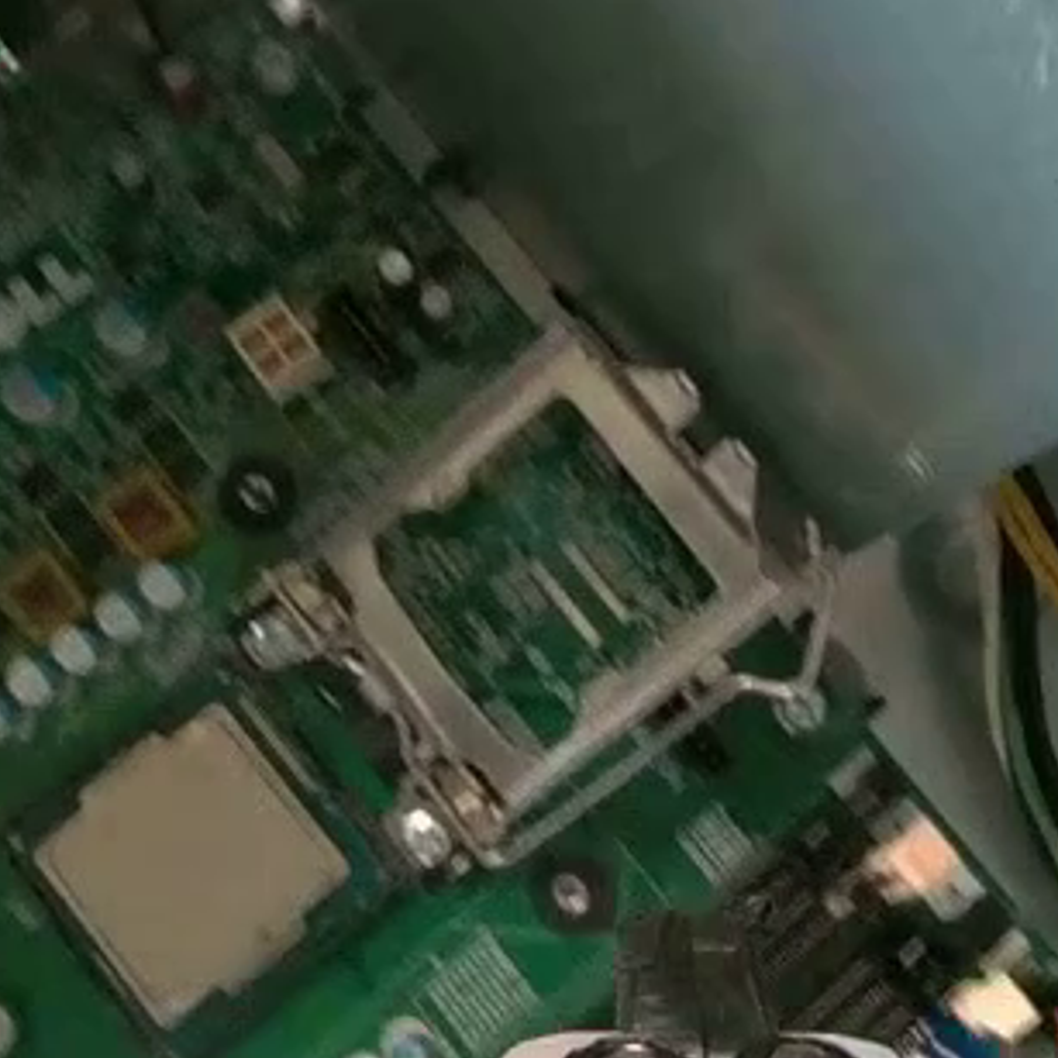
- Can you tell me if the cpu is too wide for a gripper that opens to 0.052m?
A: Yes B: No
- B
- The cpu doesn't move. Which way, right or left, does the big grey metal power-supply box located at <890, 94> need to travel in the image to reach it?
A: left B: right
- A
- With respect to the picture, does the big grey metal power-supply box located at <890, 94> head down or up to reach the cpu?
A: up B: down
- B
- So to get the cpu to the big grey metal power-supply box located at <890, 94>, are we moving it closer to the camera or farther from the camera?
A: closer B: farther
- A
